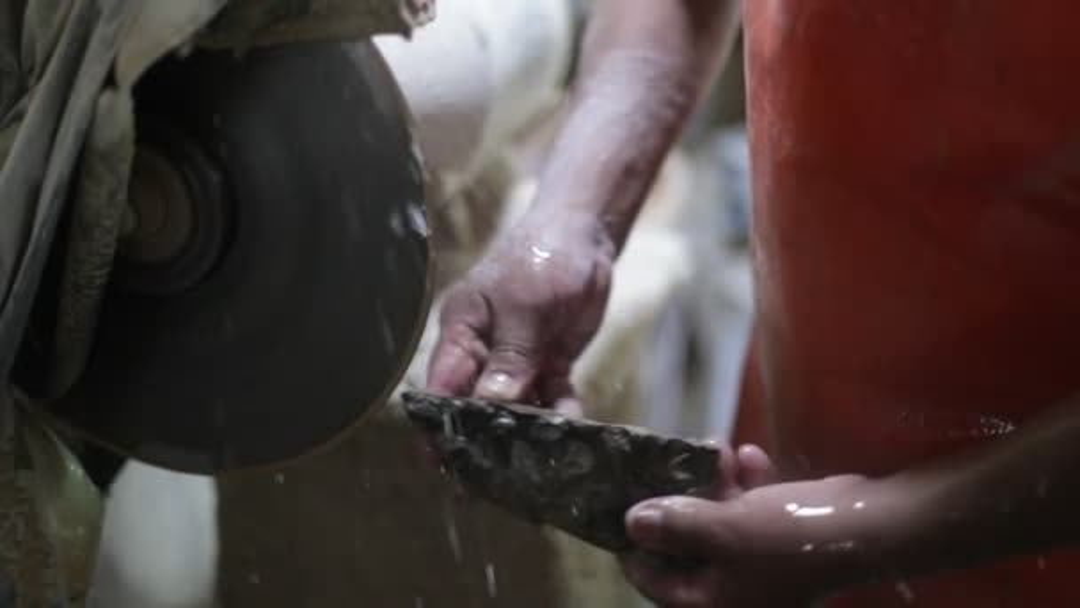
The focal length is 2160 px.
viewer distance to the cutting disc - 1.5 m
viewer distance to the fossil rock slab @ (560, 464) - 1.4 m
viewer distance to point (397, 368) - 1.5 m
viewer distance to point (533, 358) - 1.6 m
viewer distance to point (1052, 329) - 1.3 m
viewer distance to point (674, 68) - 1.7 m
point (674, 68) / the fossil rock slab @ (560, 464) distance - 0.4 m
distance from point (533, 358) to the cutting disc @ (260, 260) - 0.2 m
